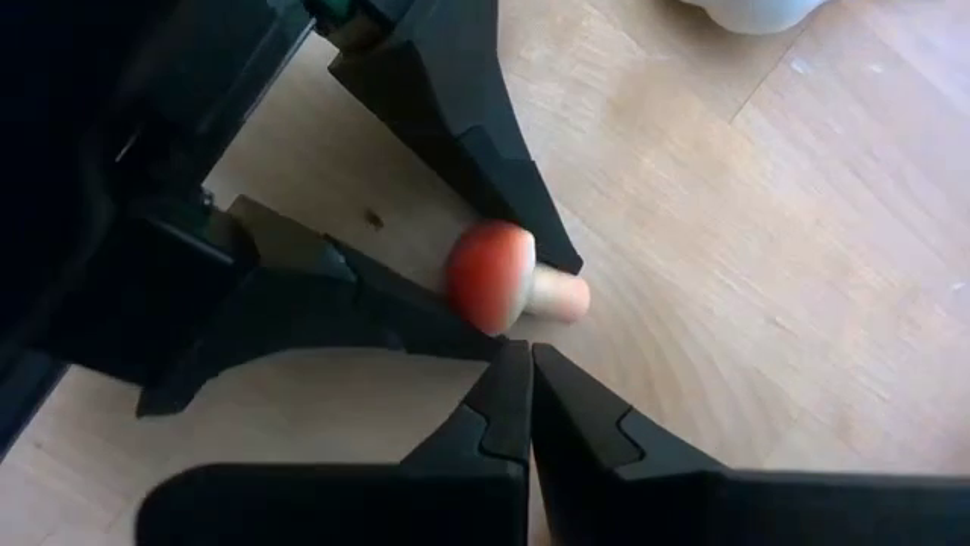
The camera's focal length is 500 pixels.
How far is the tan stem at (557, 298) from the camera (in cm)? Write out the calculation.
True size ≈ 1.2 cm
Opposite edges: (551, 320), (565, 273)
Apparent size = sqrt((565 - 551)^2 + (320 - 273)^2) = 49 px
Depth = focal length * true size / apparent size = 500 * 1.2 / 49 = 12.2 cm
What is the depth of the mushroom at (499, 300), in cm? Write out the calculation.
True size ≈ 2.1 cm
Opposite edges: (476, 328), (536, 259)
Apparent size = sqrt((536 - 476)^2 + (328 - 259)^2) = 91 px
Depth = focal length * true size / apparent size = 500 * 2.1 / 91 = 11.5 cm
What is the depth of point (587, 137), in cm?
13.3
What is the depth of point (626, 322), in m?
0.133
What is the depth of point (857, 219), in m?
0.137
